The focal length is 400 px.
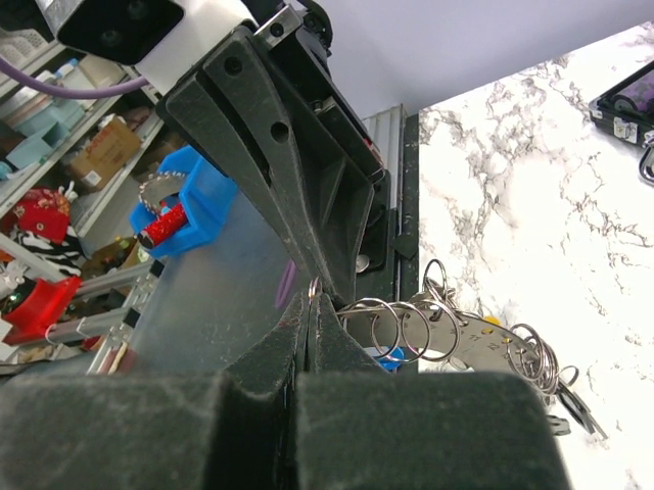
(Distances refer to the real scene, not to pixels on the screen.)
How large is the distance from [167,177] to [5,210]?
4.452 feet

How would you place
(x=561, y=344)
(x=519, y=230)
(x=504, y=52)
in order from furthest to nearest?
(x=504, y=52)
(x=519, y=230)
(x=561, y=344)

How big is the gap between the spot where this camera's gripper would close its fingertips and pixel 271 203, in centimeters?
5.2

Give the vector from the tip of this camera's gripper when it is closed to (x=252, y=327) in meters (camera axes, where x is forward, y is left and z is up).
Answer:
(0.420, 0.103, -0.094)

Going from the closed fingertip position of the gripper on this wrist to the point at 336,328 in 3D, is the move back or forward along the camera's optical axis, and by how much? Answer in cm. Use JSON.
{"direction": "back", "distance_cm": 4.2}

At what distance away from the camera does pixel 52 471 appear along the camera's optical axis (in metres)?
0.030

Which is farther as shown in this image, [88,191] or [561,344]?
[88,191]

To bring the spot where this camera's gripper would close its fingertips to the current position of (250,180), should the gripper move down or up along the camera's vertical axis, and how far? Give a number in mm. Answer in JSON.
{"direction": "up", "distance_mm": 49}

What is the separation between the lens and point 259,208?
0.590 ft

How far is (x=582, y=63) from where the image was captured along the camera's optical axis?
57.8cm

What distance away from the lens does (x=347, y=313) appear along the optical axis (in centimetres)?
16.5

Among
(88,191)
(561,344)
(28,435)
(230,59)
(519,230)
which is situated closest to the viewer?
(28,435)

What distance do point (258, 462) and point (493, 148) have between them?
58.3 cm

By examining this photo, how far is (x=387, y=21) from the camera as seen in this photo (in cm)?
65.0

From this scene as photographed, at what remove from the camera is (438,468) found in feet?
0.096

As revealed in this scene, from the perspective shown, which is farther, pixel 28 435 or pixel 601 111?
pixel 601 111

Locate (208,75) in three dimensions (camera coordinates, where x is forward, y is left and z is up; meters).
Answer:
(0.168, 0.051, 0.073)

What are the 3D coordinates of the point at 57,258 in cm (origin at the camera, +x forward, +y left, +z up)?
(180.2, 123.5, -5.3)

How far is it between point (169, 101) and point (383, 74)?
61.7cm

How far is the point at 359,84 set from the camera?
2.417 ft

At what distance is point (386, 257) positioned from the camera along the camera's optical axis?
20.86 inches

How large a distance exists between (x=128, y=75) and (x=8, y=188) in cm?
108.8

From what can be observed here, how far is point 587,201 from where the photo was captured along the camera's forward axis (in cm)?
43.0

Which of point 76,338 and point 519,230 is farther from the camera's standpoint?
point 76,338

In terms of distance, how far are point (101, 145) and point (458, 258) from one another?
2271 millimetres

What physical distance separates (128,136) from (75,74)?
0.401 meters

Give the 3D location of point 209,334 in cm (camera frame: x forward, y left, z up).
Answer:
(60.8, 18.2, -13.2)
